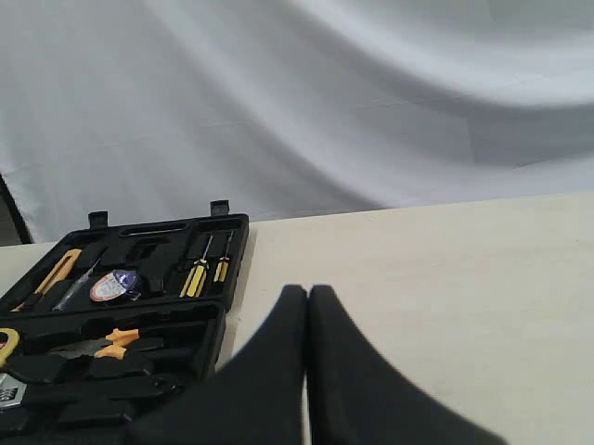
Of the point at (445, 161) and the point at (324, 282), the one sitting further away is the point at (445, 161).
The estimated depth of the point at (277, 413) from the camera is 60 millimetres.
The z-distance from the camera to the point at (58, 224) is 1145 millimetres.
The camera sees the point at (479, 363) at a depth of 385 millimetres.
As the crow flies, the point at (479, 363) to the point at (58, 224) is 1066 millimetres.
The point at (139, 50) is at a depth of 962 millimetres.
